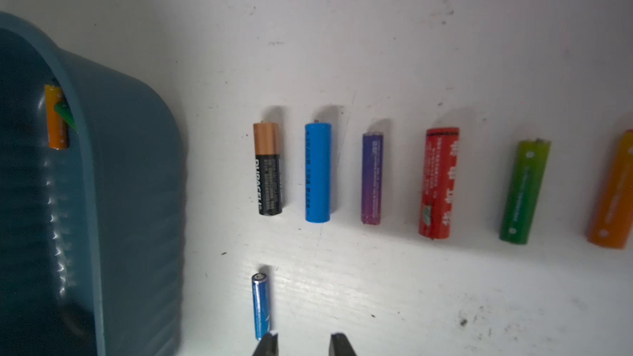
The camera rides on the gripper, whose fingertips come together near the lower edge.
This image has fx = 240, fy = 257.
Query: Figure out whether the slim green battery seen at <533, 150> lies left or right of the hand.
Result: To bring the tool in line with the slim green battery seen at <533, 150>, nudge it right.
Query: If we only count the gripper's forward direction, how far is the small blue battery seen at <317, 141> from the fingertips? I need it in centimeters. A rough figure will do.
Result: The fingertips would come level with the small blue battery seen at <317, 141> after a forward move of 6 cm.
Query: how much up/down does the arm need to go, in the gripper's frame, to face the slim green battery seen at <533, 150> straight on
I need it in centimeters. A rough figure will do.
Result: The TCP, moving up or down in the tool frame to center on the slim green battery seen at <533, 150>, needs to go 6 cm up.
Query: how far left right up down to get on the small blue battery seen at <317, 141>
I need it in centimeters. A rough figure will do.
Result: You point straight at the small blue battery seen at <317, 141> after moving 1 cm to the right and 6 cm up.
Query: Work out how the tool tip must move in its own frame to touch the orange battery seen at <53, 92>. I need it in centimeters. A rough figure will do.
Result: Using the gripper's own axes, the move from the fingertips to the orange battery seen at <53, 92> is 17 cm to the left, 8 cm up and 12 cm forward.
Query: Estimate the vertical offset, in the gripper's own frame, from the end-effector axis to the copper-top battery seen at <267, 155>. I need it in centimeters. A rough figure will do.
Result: In the tool frame, the vertical correction needed to align with the copper-top battery seen at <267, 155> is 5 cm up.
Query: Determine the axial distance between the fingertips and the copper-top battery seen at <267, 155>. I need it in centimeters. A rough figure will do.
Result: Along where the gripper points, the separation between its tips and the copper-top battery seen at <267, 155> is 7 cm.
